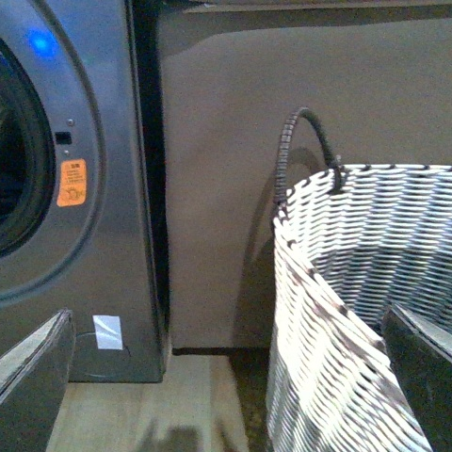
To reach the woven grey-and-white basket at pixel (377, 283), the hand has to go right.
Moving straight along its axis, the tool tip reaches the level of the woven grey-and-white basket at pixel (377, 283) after 294mm.
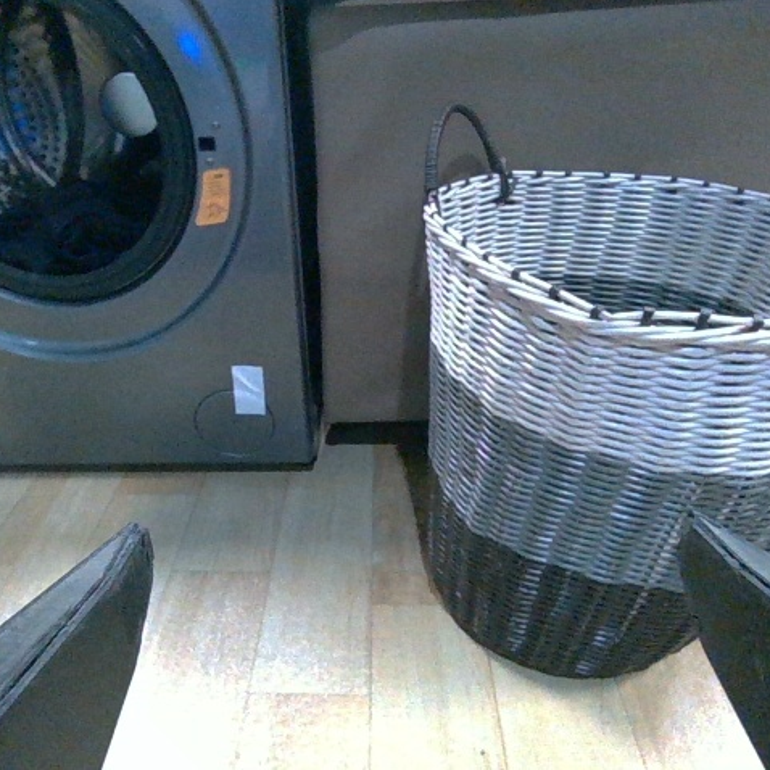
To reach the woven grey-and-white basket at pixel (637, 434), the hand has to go right.
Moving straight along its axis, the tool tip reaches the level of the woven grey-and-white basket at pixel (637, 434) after 311mm.
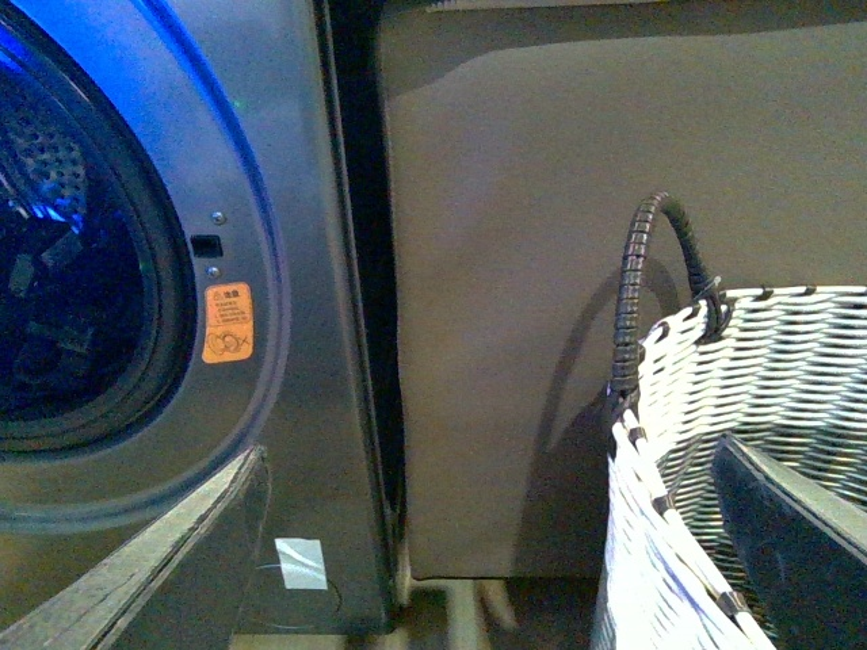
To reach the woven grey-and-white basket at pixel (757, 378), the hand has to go right.
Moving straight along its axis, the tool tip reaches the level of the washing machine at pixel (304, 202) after 245mm.
